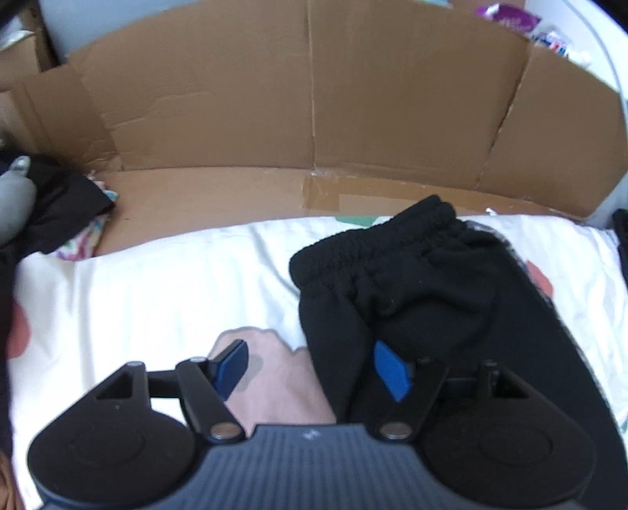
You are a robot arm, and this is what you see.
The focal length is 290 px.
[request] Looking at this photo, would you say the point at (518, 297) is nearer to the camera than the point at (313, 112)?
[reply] Yes
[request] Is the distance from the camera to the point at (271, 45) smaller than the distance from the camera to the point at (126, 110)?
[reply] Yes
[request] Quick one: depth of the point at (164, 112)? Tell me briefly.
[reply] The camera depth at the point at (164, 112) is 28.0 centimeters.
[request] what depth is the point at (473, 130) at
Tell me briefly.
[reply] The point at (473, 130) is at a depth of 24.8 centimeters.
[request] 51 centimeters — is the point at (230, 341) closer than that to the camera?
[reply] Yes
